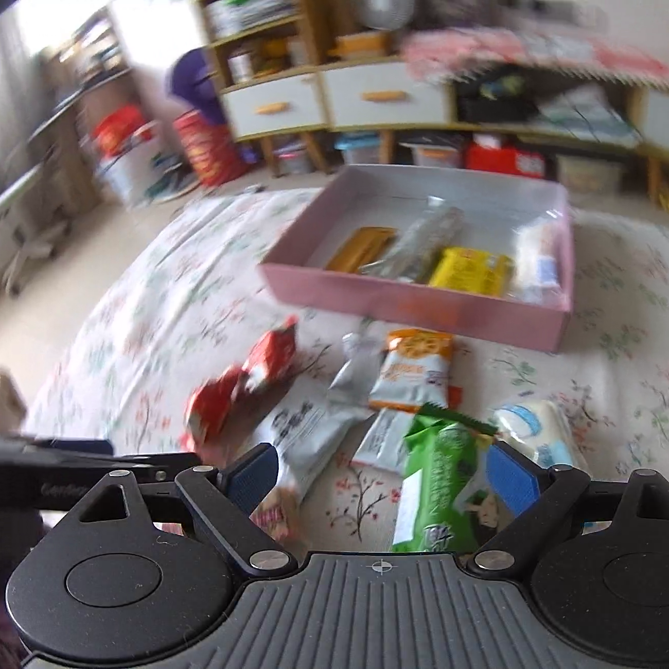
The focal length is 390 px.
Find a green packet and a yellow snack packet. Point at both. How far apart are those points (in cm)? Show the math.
Green packet: at (443, 486), depth ≈ 16.6 cm
Yellow snack packet: at (415, 370), depth ≈ 24.7 cm
Difference in the image plane ≈ 5.1 cm
Depth difference = 24.7 − 16.6 = 8.1 cm
Straight-line distance = √(difference in the image plane² + depth difference²) = √(5.1² + 8.1²) = 9.6 cm
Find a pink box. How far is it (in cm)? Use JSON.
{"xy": [389, 196], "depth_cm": 40.9}
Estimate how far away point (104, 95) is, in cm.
109.8
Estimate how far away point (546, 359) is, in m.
0.257
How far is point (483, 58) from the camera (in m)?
0.710
